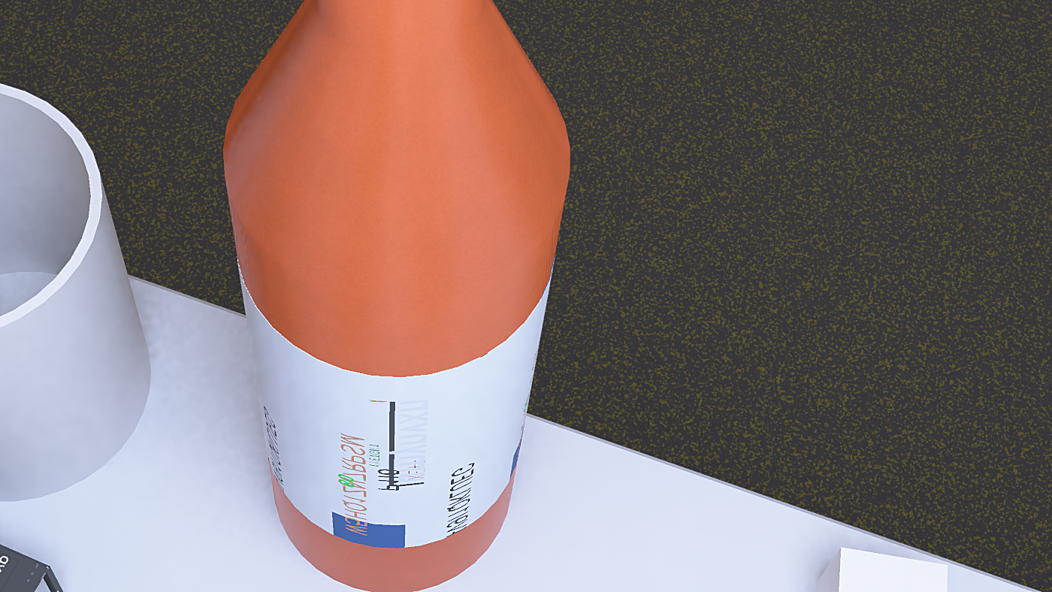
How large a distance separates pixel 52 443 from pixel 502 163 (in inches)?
8.46

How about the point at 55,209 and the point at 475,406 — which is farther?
the point at 55,209

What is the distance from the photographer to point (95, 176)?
0.439 metres

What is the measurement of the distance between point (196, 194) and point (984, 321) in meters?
0.721

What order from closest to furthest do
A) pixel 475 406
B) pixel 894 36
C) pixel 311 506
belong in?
pixel 475 406 → pixel 311 506 → pixel 894 36

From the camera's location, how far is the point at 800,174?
1522mm

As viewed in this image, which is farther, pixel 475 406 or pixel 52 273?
pixel 52 273

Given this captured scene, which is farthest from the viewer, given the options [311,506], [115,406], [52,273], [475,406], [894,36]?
[894,36]

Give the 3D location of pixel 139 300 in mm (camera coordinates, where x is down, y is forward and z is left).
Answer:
(2, 541, 129)

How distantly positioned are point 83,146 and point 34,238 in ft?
0.286

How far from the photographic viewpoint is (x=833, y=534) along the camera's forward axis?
519 mm

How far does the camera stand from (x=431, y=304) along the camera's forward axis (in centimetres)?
34.0

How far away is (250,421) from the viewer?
0.523 meters

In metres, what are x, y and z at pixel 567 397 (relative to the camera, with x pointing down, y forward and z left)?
(0.087, 1.389, -0.036)

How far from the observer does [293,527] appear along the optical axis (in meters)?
0.487

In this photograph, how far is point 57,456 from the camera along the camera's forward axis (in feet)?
1.597

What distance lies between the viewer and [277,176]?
1.081 feet

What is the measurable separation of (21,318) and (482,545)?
0.159m

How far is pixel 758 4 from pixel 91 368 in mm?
1249

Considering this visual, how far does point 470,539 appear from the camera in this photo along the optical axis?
48.1 centimetres

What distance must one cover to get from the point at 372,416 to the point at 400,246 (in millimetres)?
71

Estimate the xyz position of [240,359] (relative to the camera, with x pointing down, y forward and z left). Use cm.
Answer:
(2.1, 53.3, 9.4)
